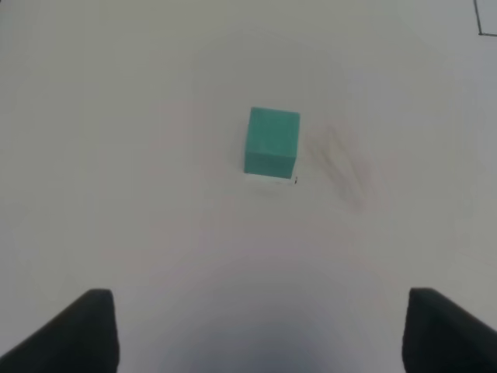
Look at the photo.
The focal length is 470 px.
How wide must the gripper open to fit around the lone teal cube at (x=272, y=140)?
Around 0.040 m, I'd say.
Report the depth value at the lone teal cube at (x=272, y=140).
It's roughly 0.360 m from the lens.
